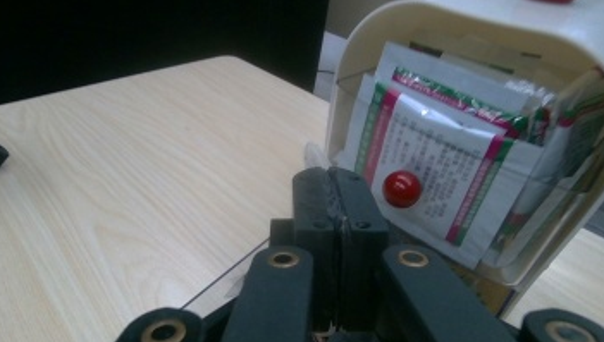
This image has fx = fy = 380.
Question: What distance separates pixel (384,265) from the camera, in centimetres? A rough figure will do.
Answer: 7

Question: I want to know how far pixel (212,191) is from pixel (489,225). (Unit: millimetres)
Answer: 263

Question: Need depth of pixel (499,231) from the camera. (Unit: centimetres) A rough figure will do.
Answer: 16

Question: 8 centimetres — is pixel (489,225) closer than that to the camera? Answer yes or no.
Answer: no

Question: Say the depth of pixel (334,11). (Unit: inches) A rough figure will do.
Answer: 72

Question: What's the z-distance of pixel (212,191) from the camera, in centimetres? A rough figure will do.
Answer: 36

